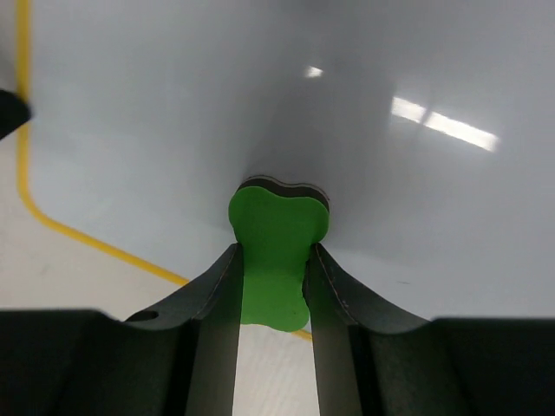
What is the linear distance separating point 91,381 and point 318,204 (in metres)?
0.11

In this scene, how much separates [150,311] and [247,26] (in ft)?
0.34

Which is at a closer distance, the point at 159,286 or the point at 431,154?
the point at 431,154

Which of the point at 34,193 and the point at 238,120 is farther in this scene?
the point at 34,193

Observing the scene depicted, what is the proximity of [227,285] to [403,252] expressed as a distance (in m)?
0.09

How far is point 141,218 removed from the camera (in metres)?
0.17

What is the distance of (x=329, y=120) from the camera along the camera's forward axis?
133 millimetres

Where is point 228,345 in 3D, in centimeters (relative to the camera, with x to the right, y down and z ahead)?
(-1.4, 3.8, 9.6)

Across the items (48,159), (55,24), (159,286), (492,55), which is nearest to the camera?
(492,55)

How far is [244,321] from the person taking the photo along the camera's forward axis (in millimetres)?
156

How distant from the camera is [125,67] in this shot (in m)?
0.14

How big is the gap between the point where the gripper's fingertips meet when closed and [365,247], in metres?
0.04

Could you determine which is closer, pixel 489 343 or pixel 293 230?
pixel 489 343

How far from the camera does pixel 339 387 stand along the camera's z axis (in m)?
0.07

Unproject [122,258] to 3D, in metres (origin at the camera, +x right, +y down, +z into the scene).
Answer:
(-0.085, 0.025, 0.185)

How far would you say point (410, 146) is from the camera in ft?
0.43

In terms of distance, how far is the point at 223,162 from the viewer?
0.488 feet

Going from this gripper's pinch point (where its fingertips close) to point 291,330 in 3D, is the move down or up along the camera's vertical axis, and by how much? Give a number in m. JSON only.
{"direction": "down", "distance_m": 0.037}

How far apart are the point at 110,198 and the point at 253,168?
77 mm

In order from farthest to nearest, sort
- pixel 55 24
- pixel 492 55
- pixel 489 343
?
pixel 55 24
pixel 492 55
pixel 489 343

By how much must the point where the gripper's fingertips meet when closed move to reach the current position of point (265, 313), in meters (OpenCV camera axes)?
(-0.004, 0.028, 0.004)

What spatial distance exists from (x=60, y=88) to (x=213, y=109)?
0.07 meters

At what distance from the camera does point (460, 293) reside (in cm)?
15.7

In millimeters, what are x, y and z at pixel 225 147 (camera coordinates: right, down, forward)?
(-23, -28, 146)

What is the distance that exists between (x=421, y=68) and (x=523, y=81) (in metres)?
0.04

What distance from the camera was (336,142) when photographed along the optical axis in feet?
0.45

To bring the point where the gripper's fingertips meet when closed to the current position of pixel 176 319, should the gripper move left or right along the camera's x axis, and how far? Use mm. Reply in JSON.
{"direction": "left", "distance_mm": 20}
